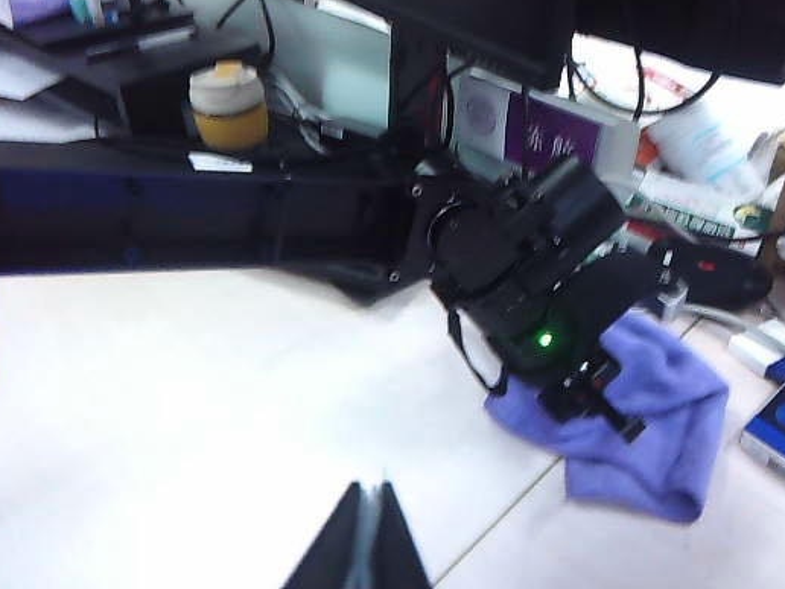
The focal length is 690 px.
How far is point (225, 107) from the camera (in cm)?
79.8
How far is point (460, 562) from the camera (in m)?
0.450
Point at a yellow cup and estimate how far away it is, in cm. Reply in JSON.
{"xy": [227, 93], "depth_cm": 79.0}
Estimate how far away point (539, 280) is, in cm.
41.2
